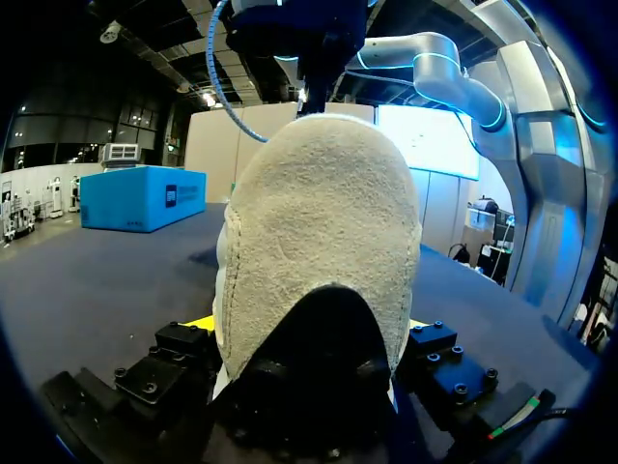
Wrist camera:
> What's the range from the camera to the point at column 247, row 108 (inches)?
82.6 inches.
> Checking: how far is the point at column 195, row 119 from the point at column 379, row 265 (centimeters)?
About 304.9 centimeters.
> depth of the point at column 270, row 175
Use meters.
That's 0.057 meters.
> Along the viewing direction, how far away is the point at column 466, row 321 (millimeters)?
That's 146 millimeters.
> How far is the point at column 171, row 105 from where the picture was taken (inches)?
I'd say 151.6 inches.
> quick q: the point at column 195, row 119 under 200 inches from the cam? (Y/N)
Y
